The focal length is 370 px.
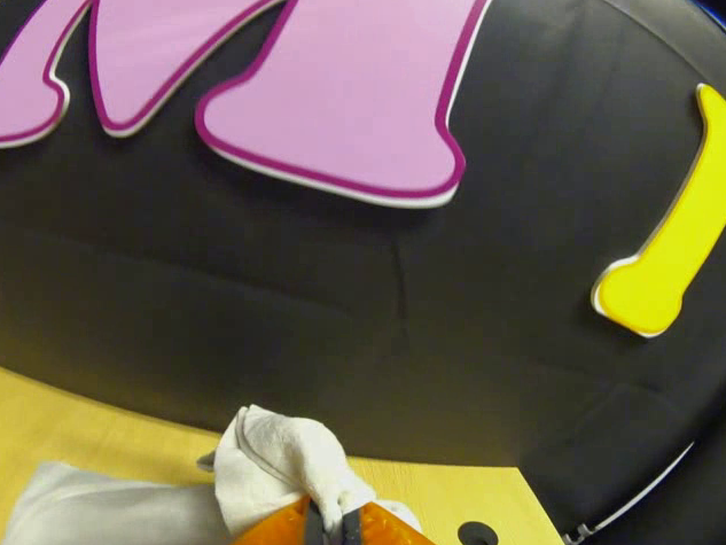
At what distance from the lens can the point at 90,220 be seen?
0.650 feet

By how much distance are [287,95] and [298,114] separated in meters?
0.014

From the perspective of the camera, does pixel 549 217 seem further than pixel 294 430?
Yes

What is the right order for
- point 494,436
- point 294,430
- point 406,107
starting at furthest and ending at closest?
point 494,436
point 406,107
point 294,430

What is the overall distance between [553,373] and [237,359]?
0.289 metres

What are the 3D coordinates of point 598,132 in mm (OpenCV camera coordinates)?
(153, -112, 188)

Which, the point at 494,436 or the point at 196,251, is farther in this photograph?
the point at 494,436

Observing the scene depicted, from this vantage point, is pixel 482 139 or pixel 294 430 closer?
pixel 294 430

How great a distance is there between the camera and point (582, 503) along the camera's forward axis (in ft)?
1.340

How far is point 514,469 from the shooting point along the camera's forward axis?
1.321ft

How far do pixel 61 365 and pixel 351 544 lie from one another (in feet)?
1.217

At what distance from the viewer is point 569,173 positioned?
20.5 cm

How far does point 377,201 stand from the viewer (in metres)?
0.203

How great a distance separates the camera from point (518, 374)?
30.5 centimetres

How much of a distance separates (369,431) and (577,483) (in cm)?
34.4

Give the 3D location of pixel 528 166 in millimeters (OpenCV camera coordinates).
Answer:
(101, -78, 203)

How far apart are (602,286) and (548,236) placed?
0.076 meters

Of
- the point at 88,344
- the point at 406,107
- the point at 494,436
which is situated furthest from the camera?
the point at 494,436

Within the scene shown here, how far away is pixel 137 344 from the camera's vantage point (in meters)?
0.263

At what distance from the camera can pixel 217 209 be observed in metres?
0.207

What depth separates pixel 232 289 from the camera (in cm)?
23.9

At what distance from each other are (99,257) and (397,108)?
0.223 meters

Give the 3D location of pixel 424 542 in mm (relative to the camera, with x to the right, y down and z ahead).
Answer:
(21, 90, 81)
